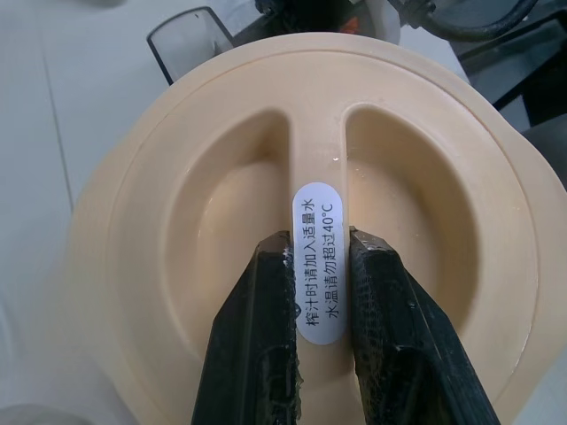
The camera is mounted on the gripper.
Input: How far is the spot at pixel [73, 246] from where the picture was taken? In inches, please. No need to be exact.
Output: 4 in
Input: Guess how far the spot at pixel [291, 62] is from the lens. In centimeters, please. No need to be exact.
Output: 11 cm
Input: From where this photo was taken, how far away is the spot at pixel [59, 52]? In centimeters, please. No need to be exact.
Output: 37 cm
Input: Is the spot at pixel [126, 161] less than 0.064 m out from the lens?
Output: no
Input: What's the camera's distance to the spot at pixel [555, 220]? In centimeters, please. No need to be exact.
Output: 10 cm
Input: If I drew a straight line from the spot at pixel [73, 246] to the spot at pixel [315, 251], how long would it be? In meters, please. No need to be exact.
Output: 0.07 m
